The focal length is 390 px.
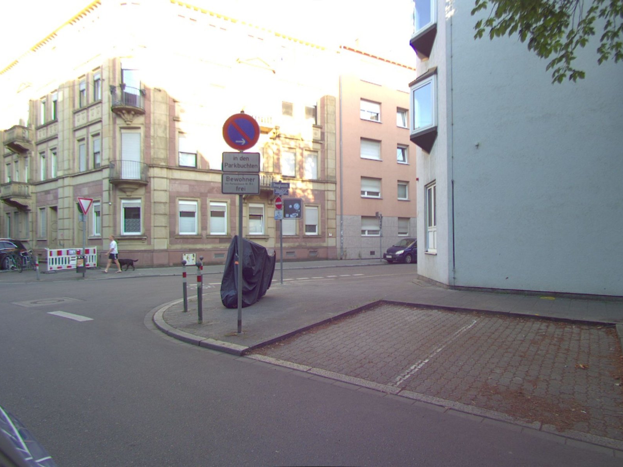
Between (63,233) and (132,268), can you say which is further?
(63,233)

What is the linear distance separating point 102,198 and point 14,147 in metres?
11.8

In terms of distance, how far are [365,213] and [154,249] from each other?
1409cm

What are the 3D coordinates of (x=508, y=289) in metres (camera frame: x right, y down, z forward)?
(4.68, 1.29, 9.11)

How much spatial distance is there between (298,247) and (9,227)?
22.3 metres

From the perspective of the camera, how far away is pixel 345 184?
26.5 meters

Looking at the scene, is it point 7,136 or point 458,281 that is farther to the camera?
point 7,136

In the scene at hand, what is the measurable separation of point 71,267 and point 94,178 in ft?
17.2

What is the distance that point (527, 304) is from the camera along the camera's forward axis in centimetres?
785

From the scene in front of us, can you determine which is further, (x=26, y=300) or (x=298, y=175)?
(x=298, y=175)

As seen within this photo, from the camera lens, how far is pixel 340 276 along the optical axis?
1667 cm

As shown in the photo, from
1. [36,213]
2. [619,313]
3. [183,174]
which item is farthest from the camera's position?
[36,213]

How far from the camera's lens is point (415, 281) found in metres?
12.9

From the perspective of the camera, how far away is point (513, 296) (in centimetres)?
882

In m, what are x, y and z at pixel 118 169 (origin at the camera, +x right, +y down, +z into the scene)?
(-9.78, -3.16, 19.90)

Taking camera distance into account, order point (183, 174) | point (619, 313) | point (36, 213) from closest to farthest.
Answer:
point (619, 313)
point (183, 174)
point (36, 213)

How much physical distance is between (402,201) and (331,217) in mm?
6740

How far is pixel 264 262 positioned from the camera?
8.97 metres

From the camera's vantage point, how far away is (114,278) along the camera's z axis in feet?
55.8

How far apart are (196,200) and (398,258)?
1241 centimetres

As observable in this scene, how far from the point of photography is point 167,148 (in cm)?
2058

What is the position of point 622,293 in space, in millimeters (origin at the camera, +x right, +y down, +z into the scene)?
(6396, 1199, 7832)

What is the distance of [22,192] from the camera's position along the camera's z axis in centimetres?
2567
